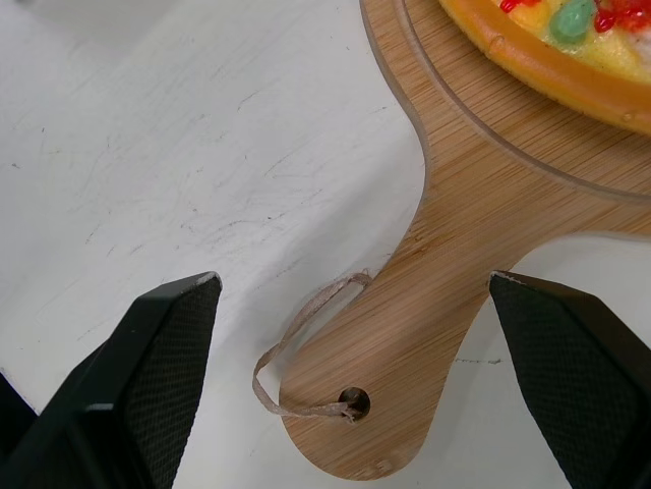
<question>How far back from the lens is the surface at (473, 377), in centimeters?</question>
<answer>12.4 cm</answer>
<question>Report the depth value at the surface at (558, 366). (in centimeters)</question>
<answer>7.5 cm</answer>
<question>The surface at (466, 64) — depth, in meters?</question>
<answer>0.123 m</answer>
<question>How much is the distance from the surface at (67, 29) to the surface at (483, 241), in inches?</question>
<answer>6.6 in</answer>
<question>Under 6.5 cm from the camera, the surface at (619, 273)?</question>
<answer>no</answer>
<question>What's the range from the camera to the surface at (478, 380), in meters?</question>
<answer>0.124 m</answer>
